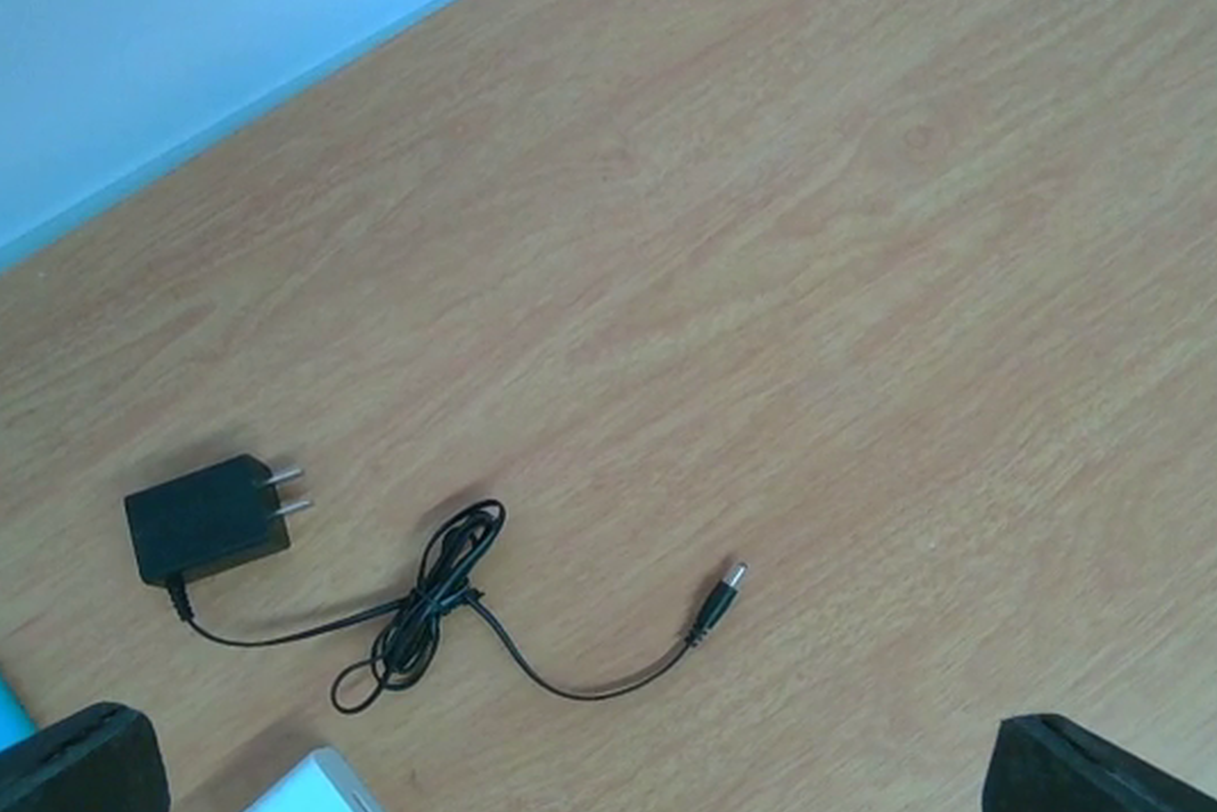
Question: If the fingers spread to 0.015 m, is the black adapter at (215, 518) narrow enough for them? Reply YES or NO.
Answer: NO

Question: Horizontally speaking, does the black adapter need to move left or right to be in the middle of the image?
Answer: right

